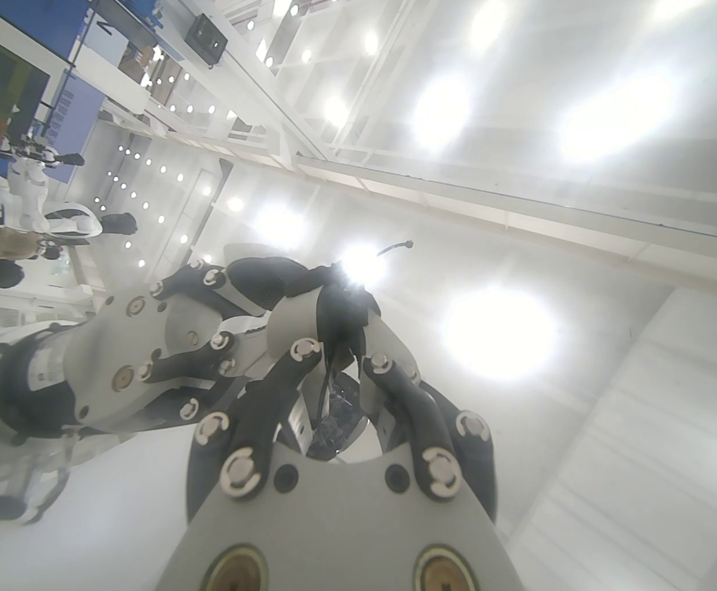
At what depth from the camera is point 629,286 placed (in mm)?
1978

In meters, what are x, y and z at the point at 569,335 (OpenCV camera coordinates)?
(1.605, 0.308, 2.050)

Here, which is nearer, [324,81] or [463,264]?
[463,264]

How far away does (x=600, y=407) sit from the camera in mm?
1719

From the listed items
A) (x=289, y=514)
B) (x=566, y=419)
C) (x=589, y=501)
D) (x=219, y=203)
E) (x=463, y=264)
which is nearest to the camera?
(x=289, y=514)

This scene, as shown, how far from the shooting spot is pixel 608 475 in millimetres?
1547

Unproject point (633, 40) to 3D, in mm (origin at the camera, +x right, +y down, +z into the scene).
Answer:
(2207, -2055, 2174)

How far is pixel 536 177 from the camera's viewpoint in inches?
90.81

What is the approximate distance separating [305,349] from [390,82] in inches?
171.39

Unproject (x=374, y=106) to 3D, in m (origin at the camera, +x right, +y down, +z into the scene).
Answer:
(0.203, -2.522, 3.444)

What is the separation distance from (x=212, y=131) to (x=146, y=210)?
272.0cm

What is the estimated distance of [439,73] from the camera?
3148 mm

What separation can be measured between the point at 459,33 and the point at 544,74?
4.079 feet

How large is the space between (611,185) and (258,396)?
2.838 meters

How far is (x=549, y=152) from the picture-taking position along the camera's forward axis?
236.3cm

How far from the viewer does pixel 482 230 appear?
8.430 ft

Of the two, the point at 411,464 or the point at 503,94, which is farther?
the point at 503,94

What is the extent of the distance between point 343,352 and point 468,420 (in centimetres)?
6.7

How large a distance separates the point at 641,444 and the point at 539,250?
1.473 m

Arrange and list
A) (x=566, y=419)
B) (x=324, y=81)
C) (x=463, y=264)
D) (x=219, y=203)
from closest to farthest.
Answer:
1. (x=566, y=419)
2. (x=463, y=264)
3. (x=324, y=81)
4. (x=219, y=203)

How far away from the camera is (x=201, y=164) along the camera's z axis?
18.649ft

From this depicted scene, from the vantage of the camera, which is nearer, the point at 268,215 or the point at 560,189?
the point at 560,189

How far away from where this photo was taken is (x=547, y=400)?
2.021 meters
